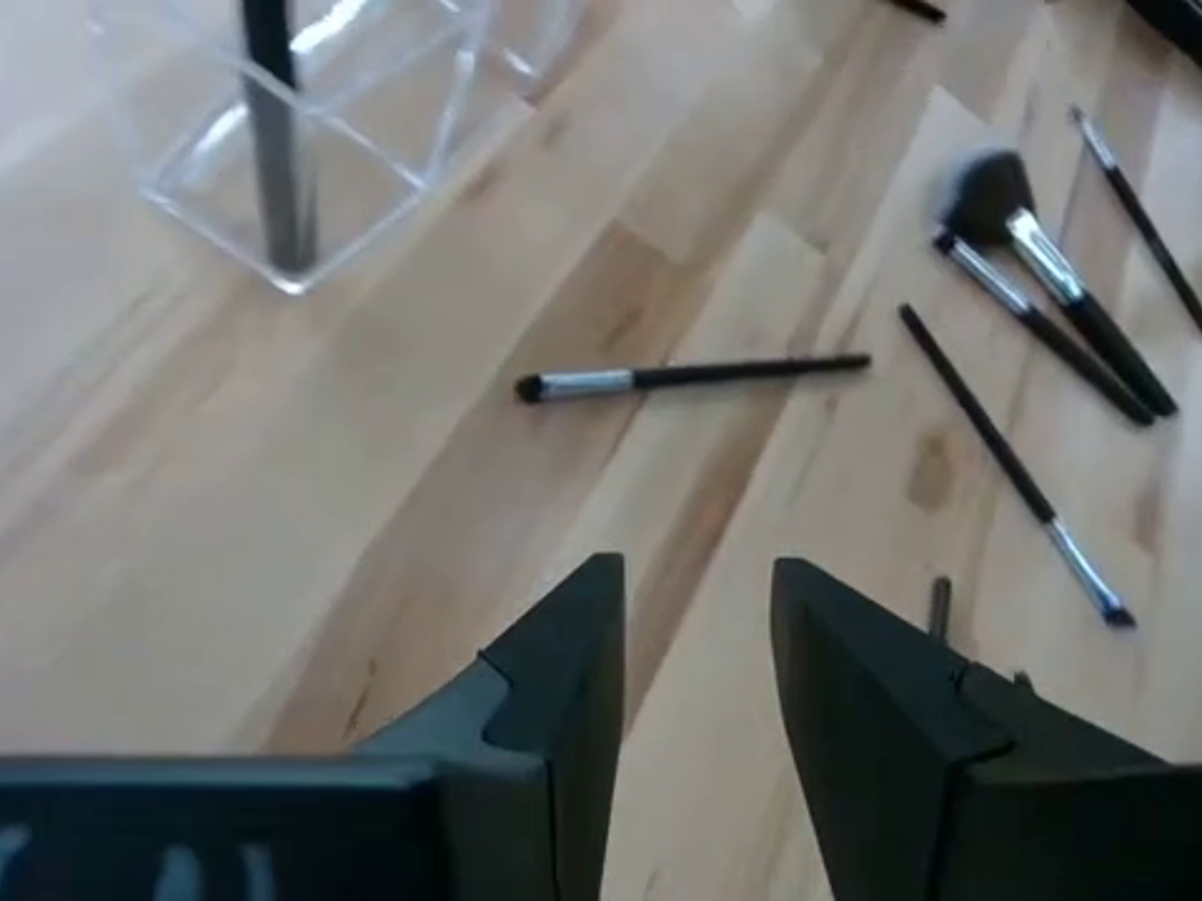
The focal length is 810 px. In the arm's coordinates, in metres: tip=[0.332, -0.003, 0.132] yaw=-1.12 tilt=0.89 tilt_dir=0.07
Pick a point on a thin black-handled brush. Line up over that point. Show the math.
Thin black-handled brush: at (1037, 501)
Where the gripper would land: (481, 723)
Offset right in the picture ≈ 0.210 m
Offset up in the picture ≈ 0.094 m
Picture right, in the arm's axes = (cos(yaw), sin(yaw)) = (cos(-1.12), sin(-1.12)) = (0.436, -0.900)
Picture up, in the arm's axes = (-sin(yaw), cos(yaw)) = (0.900, 0.436)
Move = offset right · picture right + offset up · picture up = 0.210 · (0.436, -0.900) + 0.094 · (0.900, 0.436) = (0.176, -0.148) m
New position = tip + move = (0.332, -0.003) + (0.176, -0.148) = (0.508, -0.151) m
Distance to move = √(0.176² + (-0.148)²) = 0.230 m
Already lined up (within 0.02 m)? 0.230 ≥ 0.02, so no
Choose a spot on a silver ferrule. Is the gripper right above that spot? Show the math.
Silver ferrule: at (1042, 259)
Where the gripper would land: (481, 723)
Offset right in the picture ≈ 0.229 m
Offset up in the picture ≈ 0.209 m
Picture right, in the arm's axes = (cos(yaw), sin(yaw)) = (cos(-1.12), sin(-1.12)) = (0.436, -0.900)
Picture up, in the arm's axes = (-sin(yaw), cos(yaw)) = (0.900, 0.436)
Move = offset right · picture right + offset up · picture up = 0.229 · (0.436, -0.900) + 0.209 · (0.900, 0.436) = (0.288, -0.115) m
New position = tip + move = (0.332, -0.003) + (0.288, -0.115) = (0.620, -0.118) m
Distance to move = √(0.288² + (-0.115)²) = 0.310 m
Lined up (within 0.02 m)? 0.310 ≥ 0.02, so no
